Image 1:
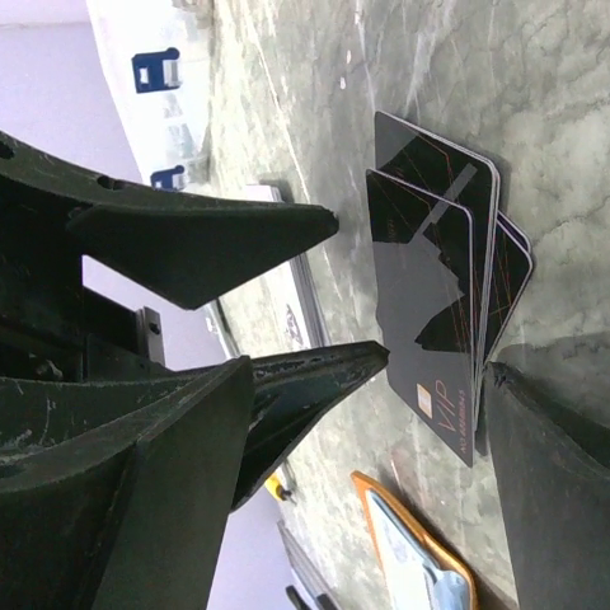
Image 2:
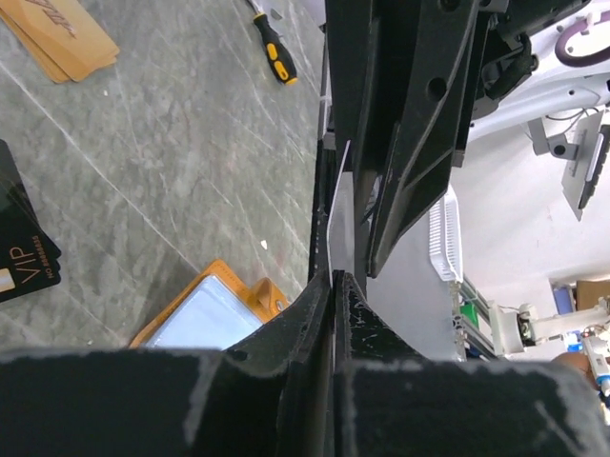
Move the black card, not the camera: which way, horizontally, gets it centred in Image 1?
Left.
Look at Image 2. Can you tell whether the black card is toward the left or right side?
Left.
